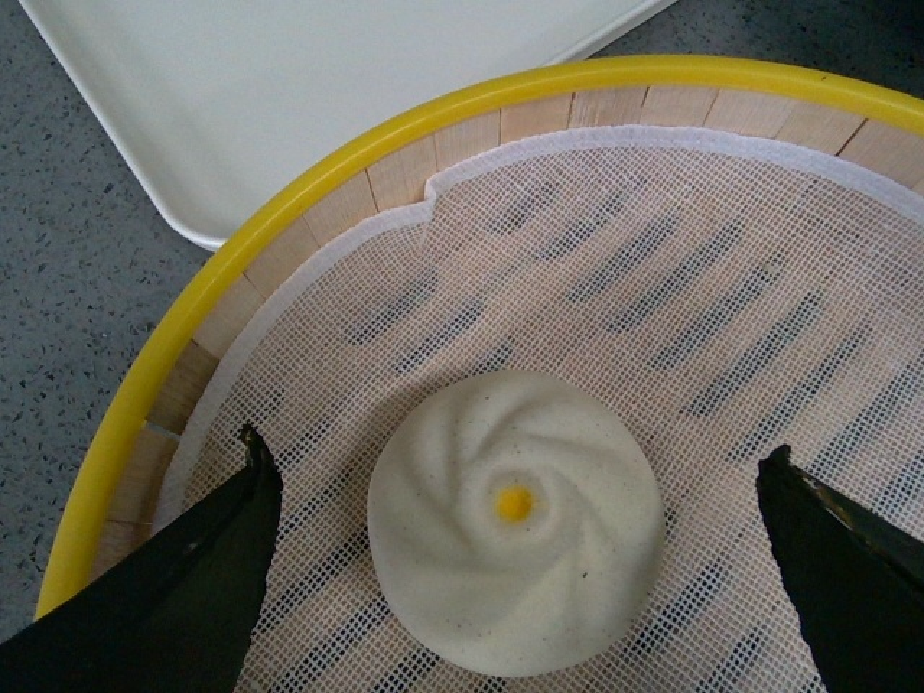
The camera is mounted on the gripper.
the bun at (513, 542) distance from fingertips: 1.2 cm.
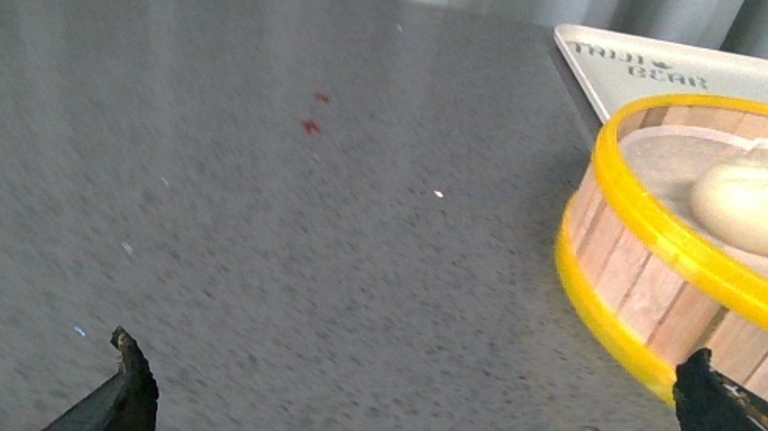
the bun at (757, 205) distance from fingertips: 26.7 cm.
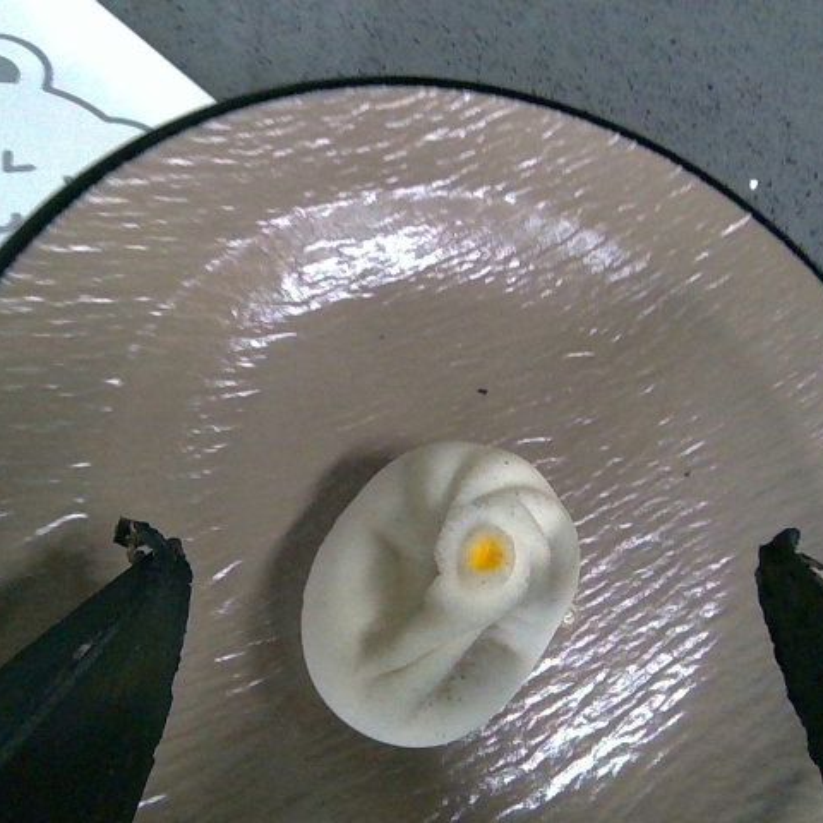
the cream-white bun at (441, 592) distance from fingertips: 1.1 cm.
